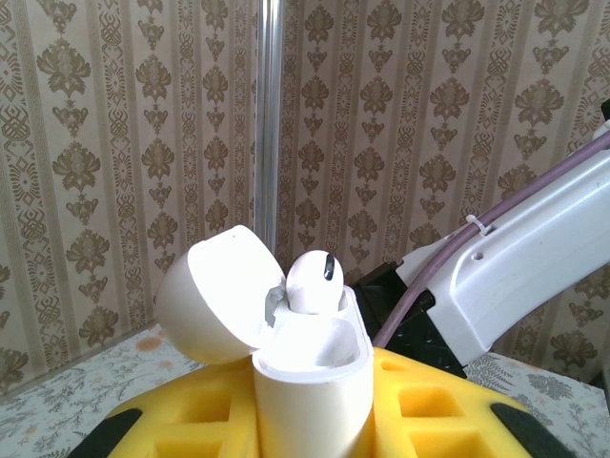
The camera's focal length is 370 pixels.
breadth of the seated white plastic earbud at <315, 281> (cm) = 1.3
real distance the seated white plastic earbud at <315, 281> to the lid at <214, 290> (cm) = 2.5
